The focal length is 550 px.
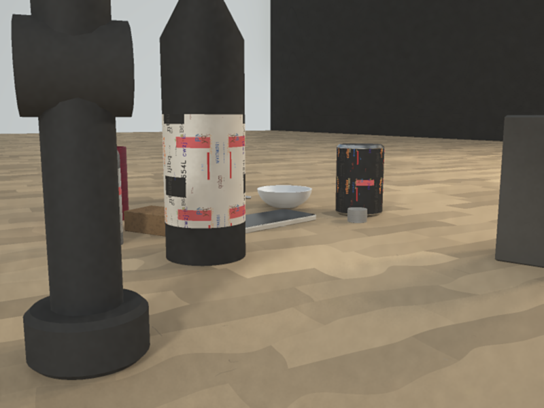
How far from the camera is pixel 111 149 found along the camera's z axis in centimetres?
32.7

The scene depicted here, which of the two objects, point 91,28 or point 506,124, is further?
point 506,124

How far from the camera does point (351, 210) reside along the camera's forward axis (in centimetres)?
79.3

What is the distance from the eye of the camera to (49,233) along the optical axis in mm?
324

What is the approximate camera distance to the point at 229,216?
1.861 feet

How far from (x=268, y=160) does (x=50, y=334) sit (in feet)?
5.250

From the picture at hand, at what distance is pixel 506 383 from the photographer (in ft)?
1.040

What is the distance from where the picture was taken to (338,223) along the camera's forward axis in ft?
2.595

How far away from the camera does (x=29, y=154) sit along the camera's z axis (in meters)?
2.168

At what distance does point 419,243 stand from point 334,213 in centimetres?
21.7

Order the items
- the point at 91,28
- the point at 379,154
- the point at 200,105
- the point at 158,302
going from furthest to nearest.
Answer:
the point at 379,154
the point at 200,105
the point at 158,302
the point at 91,28

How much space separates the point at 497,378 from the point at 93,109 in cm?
28.5

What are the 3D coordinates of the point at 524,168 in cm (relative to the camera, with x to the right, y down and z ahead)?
(25.8, -3.6, 55.7)

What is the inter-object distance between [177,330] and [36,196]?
76.0 cm

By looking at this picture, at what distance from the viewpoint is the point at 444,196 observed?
1.053 m

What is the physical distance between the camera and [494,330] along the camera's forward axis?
39.7 centimetres

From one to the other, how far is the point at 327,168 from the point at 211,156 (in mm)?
1103

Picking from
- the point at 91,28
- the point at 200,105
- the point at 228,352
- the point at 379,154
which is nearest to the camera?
the point at 91,28

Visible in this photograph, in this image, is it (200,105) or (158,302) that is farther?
(200,105)

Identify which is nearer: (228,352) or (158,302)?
(228,352)

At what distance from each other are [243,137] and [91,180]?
275mm

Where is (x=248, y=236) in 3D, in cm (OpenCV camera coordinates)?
(-3.0, 4.2, 70.5)

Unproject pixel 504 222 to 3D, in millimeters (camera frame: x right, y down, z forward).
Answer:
(246, 20, 575)
